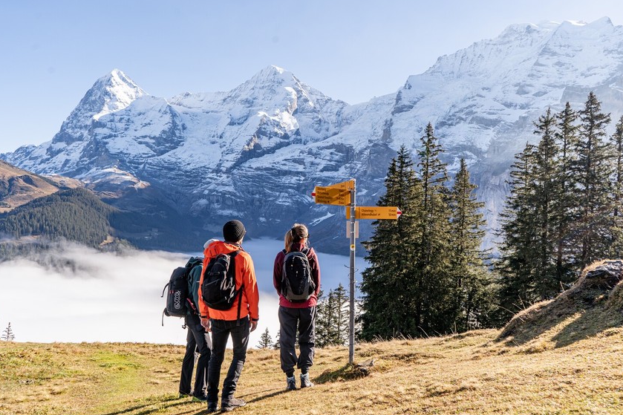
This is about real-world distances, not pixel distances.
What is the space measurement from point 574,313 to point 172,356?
15.9 meters

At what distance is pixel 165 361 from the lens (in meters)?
16.8

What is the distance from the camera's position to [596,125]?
86.9ft

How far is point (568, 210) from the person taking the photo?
82.3 ft

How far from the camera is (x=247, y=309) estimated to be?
21.1ft

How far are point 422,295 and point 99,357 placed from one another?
17.9m

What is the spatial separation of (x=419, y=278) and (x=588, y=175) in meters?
12.7

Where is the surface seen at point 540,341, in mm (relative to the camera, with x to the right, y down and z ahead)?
(4900, 2867, 8390)

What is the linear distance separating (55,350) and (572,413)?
19.7m

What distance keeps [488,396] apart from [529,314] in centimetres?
694

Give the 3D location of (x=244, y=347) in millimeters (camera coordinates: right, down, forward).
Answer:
(-1106, 2329, 6548)

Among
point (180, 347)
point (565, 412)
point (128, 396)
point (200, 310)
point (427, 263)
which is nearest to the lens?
point (565, 412)

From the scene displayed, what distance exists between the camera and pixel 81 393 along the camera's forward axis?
420 inches

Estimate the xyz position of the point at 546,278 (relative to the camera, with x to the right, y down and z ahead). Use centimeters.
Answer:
(1472, 444, 2459)

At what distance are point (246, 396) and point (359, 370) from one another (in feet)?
8.10

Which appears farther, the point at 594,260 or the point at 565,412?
the point at 594,260

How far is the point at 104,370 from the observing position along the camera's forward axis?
1429 cm

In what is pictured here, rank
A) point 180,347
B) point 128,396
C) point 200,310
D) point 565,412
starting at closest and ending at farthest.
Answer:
point 565,412 < point 200,310 < point 128,396 < point 180,347

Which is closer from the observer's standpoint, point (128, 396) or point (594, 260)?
point (128, 396)

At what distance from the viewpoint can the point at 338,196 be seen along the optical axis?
29.5 feet

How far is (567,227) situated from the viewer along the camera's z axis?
24.4 metres

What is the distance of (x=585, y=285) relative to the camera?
34.2 ft

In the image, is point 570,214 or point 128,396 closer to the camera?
point 128,396
